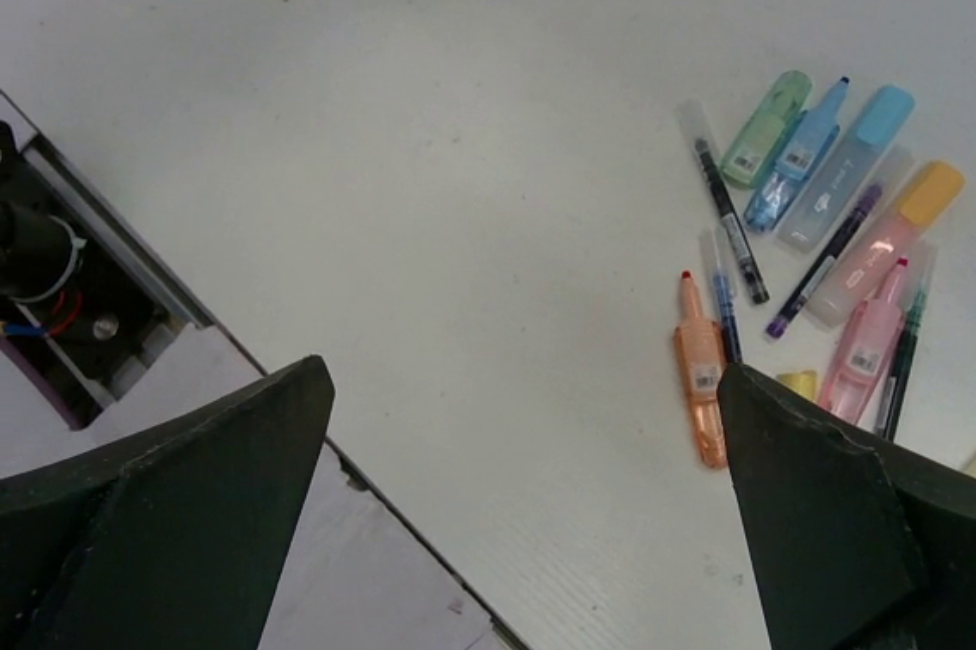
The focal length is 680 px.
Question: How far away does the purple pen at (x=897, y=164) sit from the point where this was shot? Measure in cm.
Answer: ~41.0 cm.

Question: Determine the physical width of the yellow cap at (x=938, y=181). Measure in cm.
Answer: ~2.5 cm.

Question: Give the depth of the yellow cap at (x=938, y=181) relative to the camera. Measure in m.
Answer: ~0.390 m.

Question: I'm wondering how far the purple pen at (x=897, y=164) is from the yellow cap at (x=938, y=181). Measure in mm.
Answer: ~29 mm.

